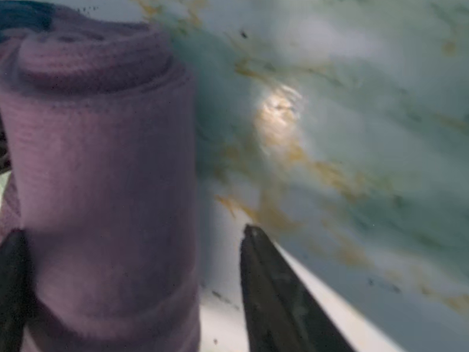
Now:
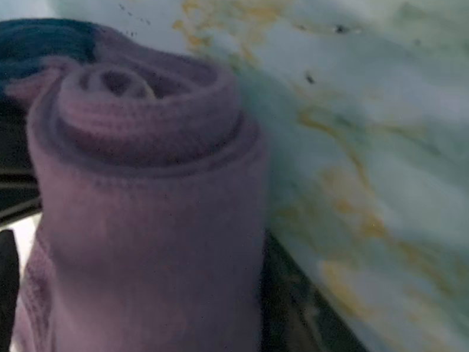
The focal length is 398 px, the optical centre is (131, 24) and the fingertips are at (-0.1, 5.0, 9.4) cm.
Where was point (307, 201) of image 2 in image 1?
[244, 139]
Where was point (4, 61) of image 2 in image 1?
out of view
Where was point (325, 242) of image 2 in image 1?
[259, 172]
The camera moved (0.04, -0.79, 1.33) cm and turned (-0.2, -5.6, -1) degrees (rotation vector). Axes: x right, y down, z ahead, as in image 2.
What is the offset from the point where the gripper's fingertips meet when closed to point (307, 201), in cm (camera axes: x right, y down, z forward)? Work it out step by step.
Same point in image 1: (244, 139)
Lens distortion: small
Corrected for the turn = (244, 139) rotated by (0.2, 5.6, 1) degrees = (285, 144)
Disparity in y = 144 - 201 = -57 px
Pixels from centre = 144 - 24 = 120 px
Depth = (focal length * move down - pixels from centre * move ahead) / disparity = (398 * (-0.79) - 120 * 1.33) / (-57) = (-314.42 - 159.6) / (-57) = -474.02 / (-57) = 8.3 cm
Right of the camera ~ 3.7 cm
Down from the camera ~ 3.5 cm
From the fingertips = (right, down, depth) - fingertips = (3.7, 3.5, 8.3) - (-0.1, 5.0, 9.4) = (3.8, -1.5, -1.1) cm
Is that point where the fingertips would close? no
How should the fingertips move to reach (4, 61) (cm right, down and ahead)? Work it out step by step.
Same point in image 1: out of view, so can't triangulate
Depth by eye ~ 10.7 cm
Right of the camera = (x - centre x) * depth / focal length = (4 - 131) * 10.7 / 398 = -3.4 cm
Down from the camera = (y - centre y) * depth / focal length = (61 - 24) * 10.7 / 398 = 1.0 cm
From the fingertips = (right, down, depth) - fingertips = (-3.4, 1.0, 10.7) - (-0.1, 5.0, 9.4) = (-3.3, -4.0, 1.3) cm
Is that point where the fingertips would close? no
